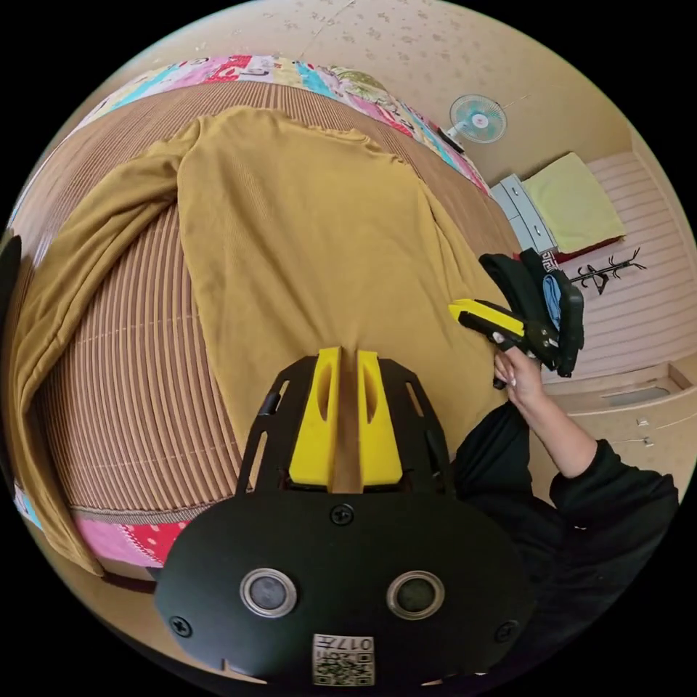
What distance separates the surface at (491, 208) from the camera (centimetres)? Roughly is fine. 82 centimetres
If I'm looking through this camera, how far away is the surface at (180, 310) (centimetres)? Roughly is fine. 14 centimetres
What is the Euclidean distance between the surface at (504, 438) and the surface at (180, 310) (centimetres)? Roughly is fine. 78 centimetres
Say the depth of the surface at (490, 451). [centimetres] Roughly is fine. 51 centimetres
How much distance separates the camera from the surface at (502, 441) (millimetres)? 503 millimetres
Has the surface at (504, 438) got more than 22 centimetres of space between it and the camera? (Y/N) Y
